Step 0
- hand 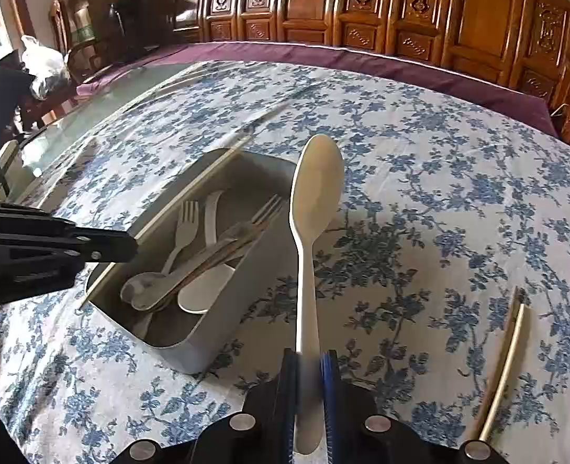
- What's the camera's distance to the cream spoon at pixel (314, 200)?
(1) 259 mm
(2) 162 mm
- 2
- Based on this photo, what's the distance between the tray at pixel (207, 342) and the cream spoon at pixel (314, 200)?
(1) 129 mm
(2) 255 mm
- 1
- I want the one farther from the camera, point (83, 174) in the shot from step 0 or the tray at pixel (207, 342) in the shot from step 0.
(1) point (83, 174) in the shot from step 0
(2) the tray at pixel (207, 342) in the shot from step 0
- 1
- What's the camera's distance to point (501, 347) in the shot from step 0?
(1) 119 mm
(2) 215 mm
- 2
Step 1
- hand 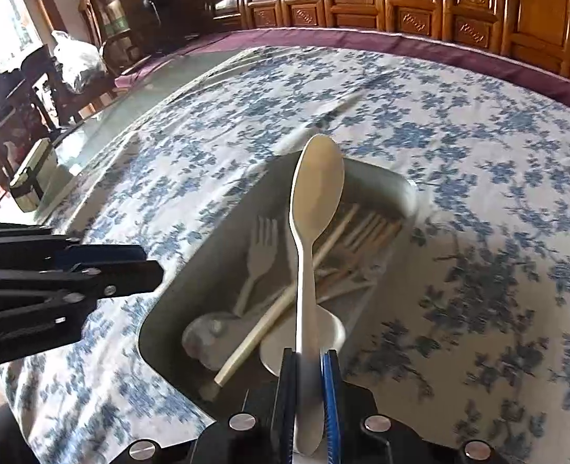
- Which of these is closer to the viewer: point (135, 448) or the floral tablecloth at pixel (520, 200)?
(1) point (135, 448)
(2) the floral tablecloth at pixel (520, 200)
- 1
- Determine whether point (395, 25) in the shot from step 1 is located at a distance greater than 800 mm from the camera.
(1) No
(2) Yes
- 2
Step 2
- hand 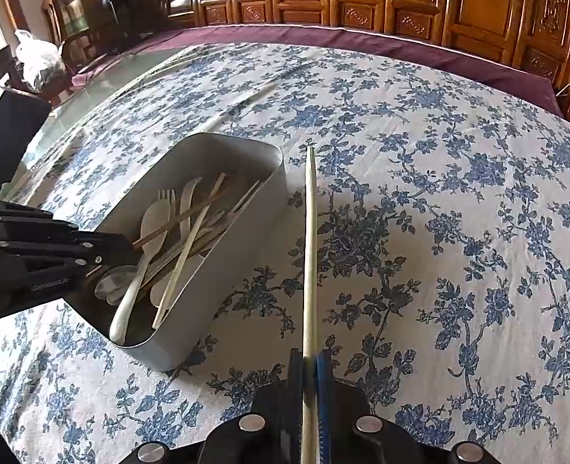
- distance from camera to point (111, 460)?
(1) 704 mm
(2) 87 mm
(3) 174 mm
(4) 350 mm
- 3
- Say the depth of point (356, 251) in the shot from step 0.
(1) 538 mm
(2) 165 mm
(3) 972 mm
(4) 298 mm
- 4
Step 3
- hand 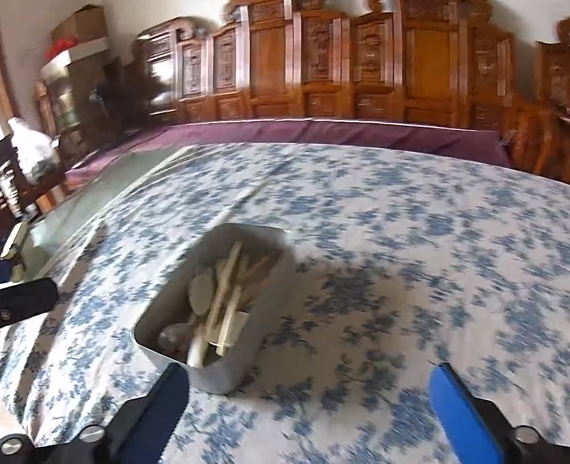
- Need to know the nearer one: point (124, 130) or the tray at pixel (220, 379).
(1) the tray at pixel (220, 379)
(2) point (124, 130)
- 1
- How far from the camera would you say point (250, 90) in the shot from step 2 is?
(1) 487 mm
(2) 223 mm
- 1
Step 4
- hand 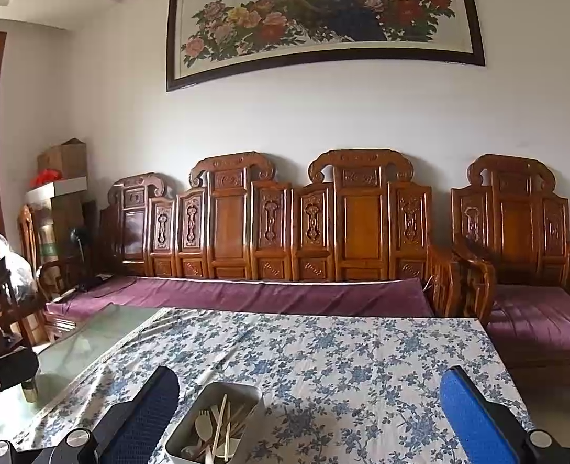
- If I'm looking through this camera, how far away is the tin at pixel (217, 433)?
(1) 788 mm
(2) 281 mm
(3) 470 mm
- 3
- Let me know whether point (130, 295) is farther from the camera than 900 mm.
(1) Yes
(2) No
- 1
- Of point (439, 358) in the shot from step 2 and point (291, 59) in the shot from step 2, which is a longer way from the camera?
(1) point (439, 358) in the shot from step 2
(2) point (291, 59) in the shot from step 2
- 2
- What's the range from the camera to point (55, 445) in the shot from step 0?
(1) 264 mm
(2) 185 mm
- 2
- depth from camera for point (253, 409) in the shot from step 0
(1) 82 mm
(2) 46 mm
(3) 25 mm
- 1
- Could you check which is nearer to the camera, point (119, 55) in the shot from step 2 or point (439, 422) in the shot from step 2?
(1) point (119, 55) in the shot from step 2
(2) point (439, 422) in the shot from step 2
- 2
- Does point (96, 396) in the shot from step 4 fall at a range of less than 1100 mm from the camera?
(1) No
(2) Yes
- 2
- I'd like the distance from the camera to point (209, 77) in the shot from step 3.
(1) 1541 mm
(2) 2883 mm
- 1
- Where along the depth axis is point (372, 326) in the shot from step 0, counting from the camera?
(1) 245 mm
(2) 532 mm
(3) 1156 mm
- 1
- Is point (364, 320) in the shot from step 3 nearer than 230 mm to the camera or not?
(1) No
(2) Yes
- 1
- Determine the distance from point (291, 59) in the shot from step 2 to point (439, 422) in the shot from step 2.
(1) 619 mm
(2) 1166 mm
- 1
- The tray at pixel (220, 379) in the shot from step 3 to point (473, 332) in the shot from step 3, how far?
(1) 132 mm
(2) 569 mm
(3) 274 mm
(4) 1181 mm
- 3
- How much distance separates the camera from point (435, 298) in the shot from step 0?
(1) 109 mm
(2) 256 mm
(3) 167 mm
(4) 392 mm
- 2
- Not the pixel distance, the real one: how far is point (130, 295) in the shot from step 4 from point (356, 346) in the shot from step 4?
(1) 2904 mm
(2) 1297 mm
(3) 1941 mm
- 2
